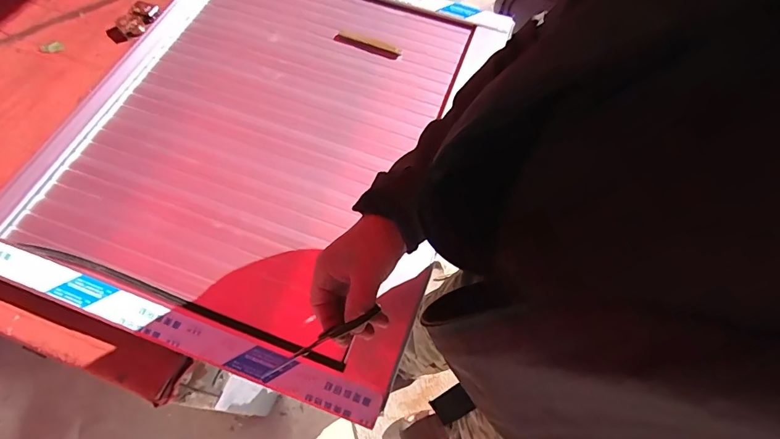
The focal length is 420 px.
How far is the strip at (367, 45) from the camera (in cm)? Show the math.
Edge pixels: (336, 34), (401, 55)
Actual size: about 13.3 cm
Apparent size = sqrt((401 - 336)^2 + (55 - 34)^2) = 68 px
Depth = focal length * actual size / apparent size = 420 * 13.3 / 68 = 82.1 cm
